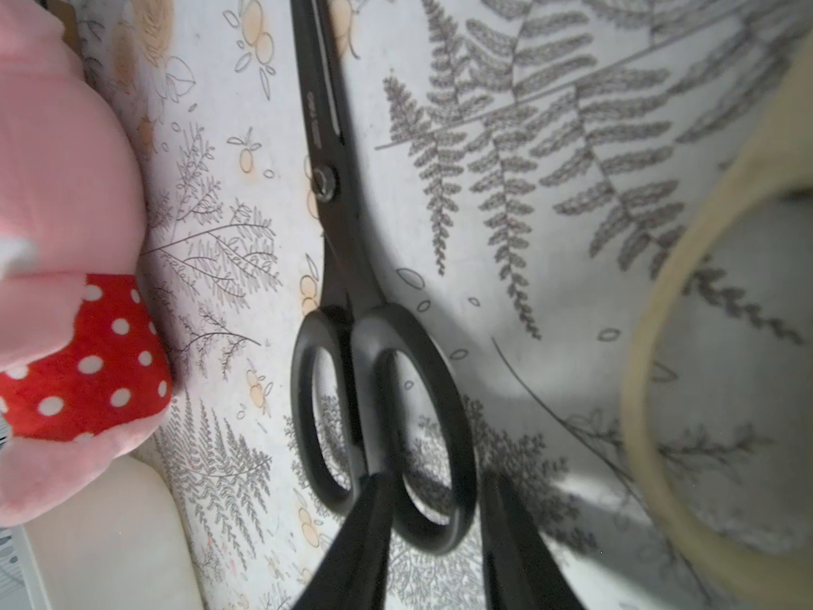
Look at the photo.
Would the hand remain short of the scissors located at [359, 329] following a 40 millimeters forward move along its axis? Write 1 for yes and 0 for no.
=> 0
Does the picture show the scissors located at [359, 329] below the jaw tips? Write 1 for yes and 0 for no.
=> 0.
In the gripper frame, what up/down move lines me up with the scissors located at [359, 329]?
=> Move 1.2 inches up.
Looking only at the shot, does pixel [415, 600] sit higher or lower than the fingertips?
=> Pixel [415, 600] is lower in the shot.
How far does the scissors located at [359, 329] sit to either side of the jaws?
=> 0.9 inches to the left or so.
